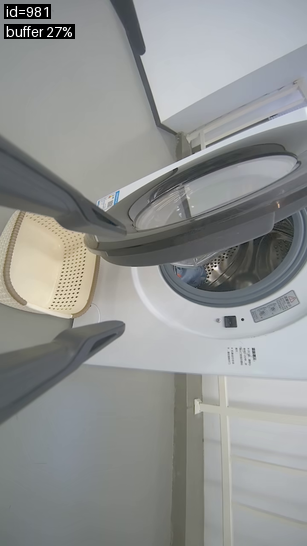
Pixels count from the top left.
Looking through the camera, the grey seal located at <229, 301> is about 40 centimetres away.
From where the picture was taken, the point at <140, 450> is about 77 centimetres away.
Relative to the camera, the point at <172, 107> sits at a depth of 145 centimetres.
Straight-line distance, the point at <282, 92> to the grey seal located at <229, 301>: 184 centimetres.
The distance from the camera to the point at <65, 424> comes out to 54 centimetres.
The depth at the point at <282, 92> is 140 centimetres.
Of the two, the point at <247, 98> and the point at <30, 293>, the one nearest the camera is the point at <30, 293>.
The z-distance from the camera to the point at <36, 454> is 46 centimetres.
